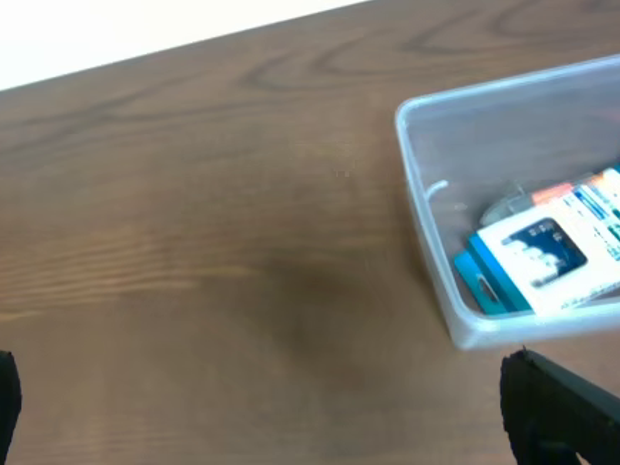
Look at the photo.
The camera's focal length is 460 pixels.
end effector tip to the packet at 586,244 distance	322mm
